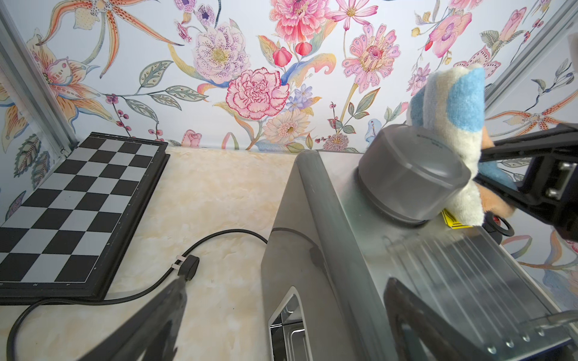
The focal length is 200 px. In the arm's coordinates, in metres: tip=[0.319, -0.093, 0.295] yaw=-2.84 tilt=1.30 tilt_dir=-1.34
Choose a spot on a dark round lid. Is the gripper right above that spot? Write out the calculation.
Dark round lid: at (409, 174)
Going straight down, the gripper lands: below the picture
Offset right in the picture ≈ 0.083 m
Offset up in the picture ≈ 0.068 m
Picture right, in the arm's axes = (cos(yaw), sin(yaw)) = (cos(-2.84), sin(-2.84)) = (-0.955, -0.297)
Picture up, in the arm's axes = (-sin(yaw), cos(yaw)) = (0.297, -0.955)
Move = offset right * picture right + offset up * picture up = 0.083 * (-0.955, -0.297) + 0.068 * (0.297, -0.955) = (-0.059, -0.090) m
Target = tip + move = (0.319, -0.093) + (-0.059, -0.090) = (0.260, -0.183) m
Distance to move = sqrt((-0.059)^2 + (-0.090)^2) = 0.108 m
Lined up (within 0.02 m)? 0.108 >= 0.02, so no
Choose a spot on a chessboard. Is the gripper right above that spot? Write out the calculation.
Chessboard: at (78, 206)
Going straight down, the gripper lands: below the picture
Offset right in the picture ≈ -0.297 m
Offset up in the picture ≈ 0.182 m
Picture right, in the arm's axes = (cos(yaw), sin(yaw)) = (cos(-2.84), sin(-2.84)) = (-0.955, -0.297)
Picture up, in the arm's axes = (-sin(yaw), cos(yaw)) = (0.297, -0.955)
Move = offset right * picture right + offset up * picture up = -0.297 * (-0.955, -0.297) + 0.182 * (0.297, -0.955) = (0.338, -0.086) m
Target = tip + move = (0.319, -0.093) + (0.338, -0.086) = (0.657, -0.179) m
Distance to move = sqrt(0.338^2 + (-0.086)^2) = 0.349 m
Lined up (within 0.02 m)? 0.349 >= 0.02, so no
